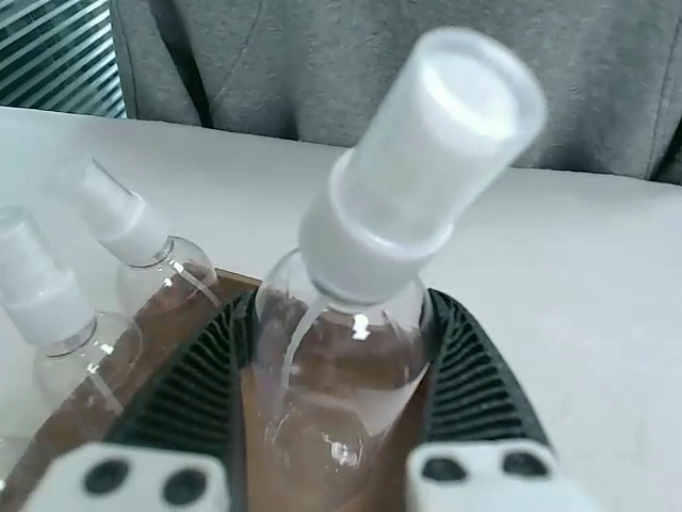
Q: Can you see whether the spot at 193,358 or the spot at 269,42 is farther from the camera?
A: The spot at 269,42 is further.
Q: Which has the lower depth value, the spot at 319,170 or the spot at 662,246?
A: The spot at 662,246.
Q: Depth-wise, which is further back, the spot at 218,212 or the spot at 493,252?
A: The spot at 218,212 is further.
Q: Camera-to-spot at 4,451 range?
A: 10.4 inches.
